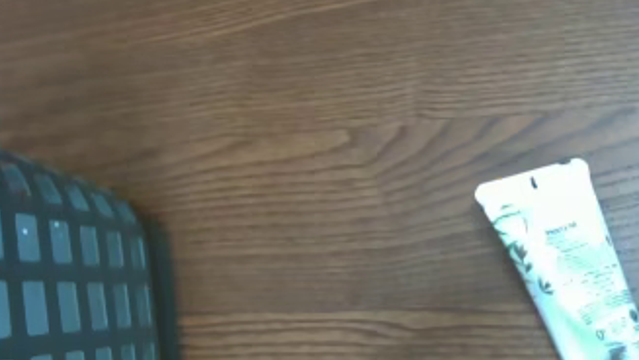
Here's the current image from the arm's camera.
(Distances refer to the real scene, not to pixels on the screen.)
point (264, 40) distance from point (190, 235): 15.0 centimeters
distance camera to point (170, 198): 48.8 centimeters
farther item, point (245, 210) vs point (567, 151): point (245, 210)
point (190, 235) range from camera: 47.7 centimeters
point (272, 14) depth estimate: 48.0 centimeters
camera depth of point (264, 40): 47.9 centimeters
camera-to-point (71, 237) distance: 37.0 centimeters
